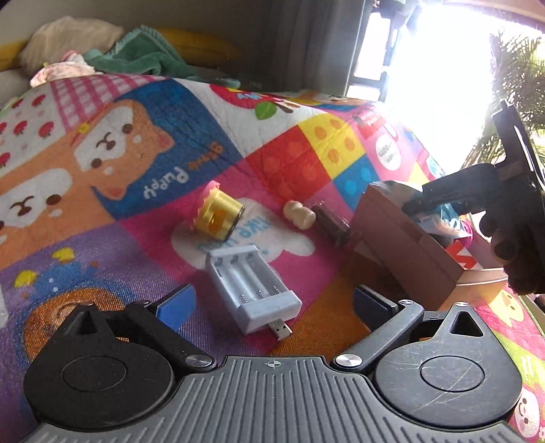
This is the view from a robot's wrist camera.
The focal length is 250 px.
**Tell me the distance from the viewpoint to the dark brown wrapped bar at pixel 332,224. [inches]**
Roughly 12.2 in.

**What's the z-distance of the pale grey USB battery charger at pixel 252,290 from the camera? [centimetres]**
Close to 20.0 cm.

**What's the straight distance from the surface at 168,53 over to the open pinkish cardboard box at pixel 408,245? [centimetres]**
It comes to 86.5 cm.

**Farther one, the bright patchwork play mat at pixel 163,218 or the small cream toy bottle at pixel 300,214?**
The small cream toy bottle sits farther back.

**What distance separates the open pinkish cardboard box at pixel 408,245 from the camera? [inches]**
About 10.1 in from the camera.

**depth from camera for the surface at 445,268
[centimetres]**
Estimated at 20.6 cm.

